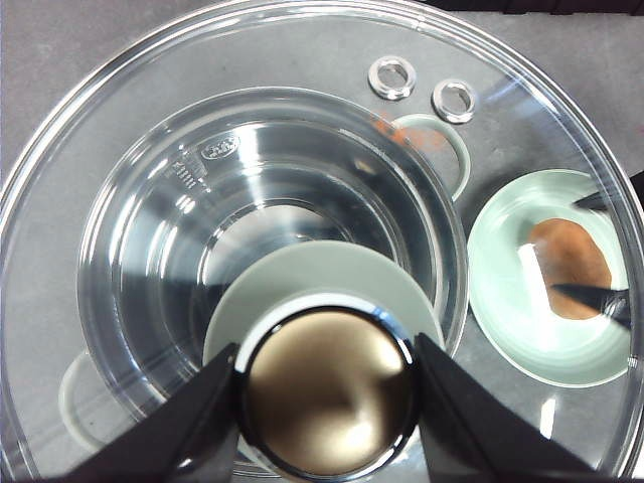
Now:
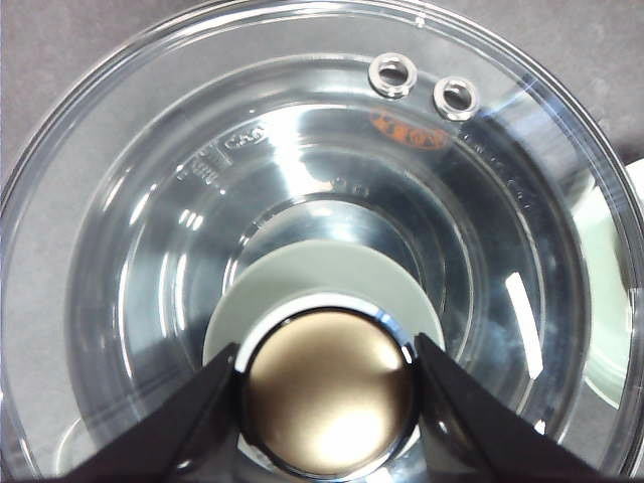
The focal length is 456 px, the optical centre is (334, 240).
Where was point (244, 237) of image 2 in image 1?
[216, 233]
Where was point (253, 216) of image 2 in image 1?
[223, 217]
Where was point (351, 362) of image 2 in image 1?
moved
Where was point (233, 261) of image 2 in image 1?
[207, 251]
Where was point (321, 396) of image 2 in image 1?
moved
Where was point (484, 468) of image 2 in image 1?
on the gripper
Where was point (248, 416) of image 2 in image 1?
on the gripper
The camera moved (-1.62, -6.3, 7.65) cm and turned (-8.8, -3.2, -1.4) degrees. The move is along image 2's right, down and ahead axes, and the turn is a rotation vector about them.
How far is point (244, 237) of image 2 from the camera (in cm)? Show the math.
Same point in image 1: (216, 233)
Lens distortion: small
Corrected for the turn = (216, 233) rotated by (8.8, 3.2, 1.4) degrees = (242, 160)
Shift in y = 160 - 237 = -77 px
Pixels from centre = 160 - 240 = -80 px
Depth = (focal length * move down - pixels from centre * move ahead) / shift = (456 * (-6.3) - (-80) * 7.65) / (-77) = (-2872.8 - (-612)) / (-77) = -2260.8 / (-77) = 29.4 cm
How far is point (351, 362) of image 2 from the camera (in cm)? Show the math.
Same point in image 1: it moved, so can't triangulate
Estimated depth: about 9.8 cm
